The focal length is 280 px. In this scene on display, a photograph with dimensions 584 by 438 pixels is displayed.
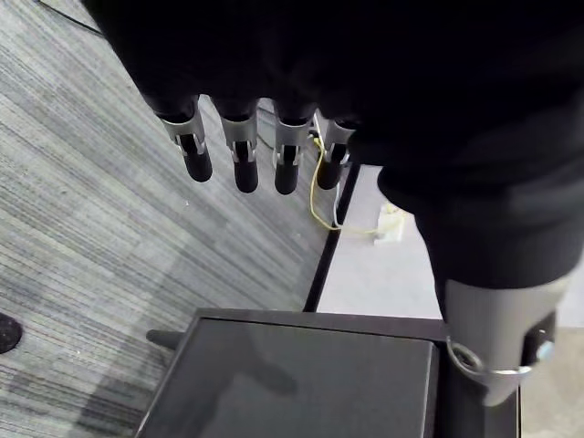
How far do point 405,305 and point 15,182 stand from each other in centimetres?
89.0

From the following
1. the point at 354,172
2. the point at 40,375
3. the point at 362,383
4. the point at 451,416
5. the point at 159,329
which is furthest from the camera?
the point at 354,172

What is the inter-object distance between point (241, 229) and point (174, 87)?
2.323 ft

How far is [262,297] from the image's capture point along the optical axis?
2.565 feet

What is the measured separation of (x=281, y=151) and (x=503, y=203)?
116 mm

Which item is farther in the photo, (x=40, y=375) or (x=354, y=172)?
(x=354, y=172)

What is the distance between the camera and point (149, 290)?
0.584 m

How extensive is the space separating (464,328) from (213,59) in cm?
8.5

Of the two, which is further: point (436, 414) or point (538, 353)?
point (436, 414)

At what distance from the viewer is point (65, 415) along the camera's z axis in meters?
0.462

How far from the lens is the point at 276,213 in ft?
2.809

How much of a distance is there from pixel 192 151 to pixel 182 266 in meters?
0.573

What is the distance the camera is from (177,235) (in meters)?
0.643

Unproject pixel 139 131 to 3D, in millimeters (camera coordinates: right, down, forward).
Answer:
(-362, -215, 619)

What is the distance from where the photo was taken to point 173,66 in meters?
0.064

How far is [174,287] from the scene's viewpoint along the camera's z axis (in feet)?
2.036

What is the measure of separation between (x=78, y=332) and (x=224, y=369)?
13.36 inches

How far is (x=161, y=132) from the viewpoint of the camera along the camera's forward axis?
653 millimetres

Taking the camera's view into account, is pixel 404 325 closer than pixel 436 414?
No

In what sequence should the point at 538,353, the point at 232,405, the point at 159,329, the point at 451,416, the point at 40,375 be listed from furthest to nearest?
the point at 159,329 → the point at 40,375 → the point at 232,405 → the point at 451,416 → the point at 538,353

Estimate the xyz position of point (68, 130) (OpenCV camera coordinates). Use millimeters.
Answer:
(-451, -188, 533)

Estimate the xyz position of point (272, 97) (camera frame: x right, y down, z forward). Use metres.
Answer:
(-0.007, -0.035, 0.074)

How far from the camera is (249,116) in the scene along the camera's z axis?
11.6 cm
